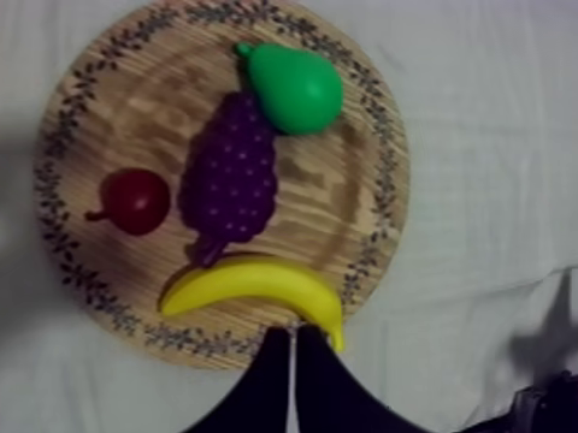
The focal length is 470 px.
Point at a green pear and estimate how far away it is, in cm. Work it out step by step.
Pixel: (294, 88)
Opposite edges: (258, 95), (335, 67)
Size in the image = √((335 − 258)² + (95 − 67)²) = 82 px
Real size ≈ 6.4 cm
Depth = focal length × real size ÷ size in the image = 470 × 6.4 ÷ 82 = 36.7 cm
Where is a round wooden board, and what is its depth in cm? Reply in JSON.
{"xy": [342, 199], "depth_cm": 41.3}
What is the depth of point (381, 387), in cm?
44.1
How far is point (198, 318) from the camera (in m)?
0.38
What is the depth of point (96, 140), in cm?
34.8
